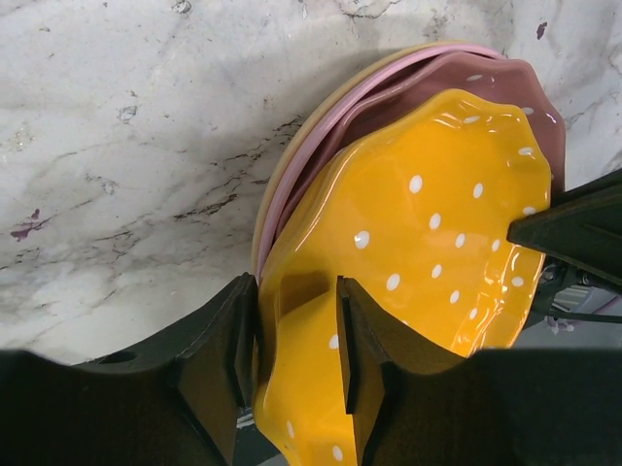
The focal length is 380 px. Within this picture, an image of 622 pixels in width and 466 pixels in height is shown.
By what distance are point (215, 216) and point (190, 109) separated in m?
0.051

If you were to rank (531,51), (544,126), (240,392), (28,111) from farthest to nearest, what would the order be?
(531,51), (544,126), (28,111), (240,392)

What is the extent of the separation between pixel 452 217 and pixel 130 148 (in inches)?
6.00

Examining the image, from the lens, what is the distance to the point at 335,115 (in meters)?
0.141

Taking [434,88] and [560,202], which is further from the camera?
[560,202]

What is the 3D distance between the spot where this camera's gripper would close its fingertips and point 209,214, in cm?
6.2

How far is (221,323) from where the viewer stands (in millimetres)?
93

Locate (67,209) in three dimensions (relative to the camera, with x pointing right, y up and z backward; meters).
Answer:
(-0.099, 0.011, -0.151)

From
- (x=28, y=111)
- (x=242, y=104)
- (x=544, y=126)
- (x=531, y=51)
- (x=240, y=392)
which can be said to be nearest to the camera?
(x=240, y=392)

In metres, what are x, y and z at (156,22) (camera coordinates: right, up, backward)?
(-0.057, 0.079, -0.138)

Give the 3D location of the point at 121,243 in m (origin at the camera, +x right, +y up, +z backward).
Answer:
(-0.085, -0.002, -0.168)

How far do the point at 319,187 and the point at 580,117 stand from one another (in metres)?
0.272

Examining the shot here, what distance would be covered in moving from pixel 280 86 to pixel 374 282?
9.9 centimetres

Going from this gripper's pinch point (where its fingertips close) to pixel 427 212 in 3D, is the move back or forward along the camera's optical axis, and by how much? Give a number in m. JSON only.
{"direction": "forward", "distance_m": 0.033}

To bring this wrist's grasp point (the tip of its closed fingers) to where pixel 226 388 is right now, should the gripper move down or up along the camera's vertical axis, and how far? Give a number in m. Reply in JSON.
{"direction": "down", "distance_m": 0.019}

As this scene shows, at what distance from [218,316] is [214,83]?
4.08 inches

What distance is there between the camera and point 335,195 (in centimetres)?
13.4

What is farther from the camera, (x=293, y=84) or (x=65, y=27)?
(x=293, y=84)

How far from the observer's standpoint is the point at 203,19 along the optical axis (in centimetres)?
14.4

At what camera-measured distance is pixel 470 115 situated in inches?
6.47

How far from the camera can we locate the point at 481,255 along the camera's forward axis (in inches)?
8.73

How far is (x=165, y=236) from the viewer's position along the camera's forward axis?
176mm

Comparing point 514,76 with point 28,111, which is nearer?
point 28,111

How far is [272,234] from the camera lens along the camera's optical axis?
0.149 metres

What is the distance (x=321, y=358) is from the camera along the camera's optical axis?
6.56 inches

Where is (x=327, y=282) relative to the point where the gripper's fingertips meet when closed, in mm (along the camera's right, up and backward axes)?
(12, 0, -9)

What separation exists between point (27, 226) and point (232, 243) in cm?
8.5
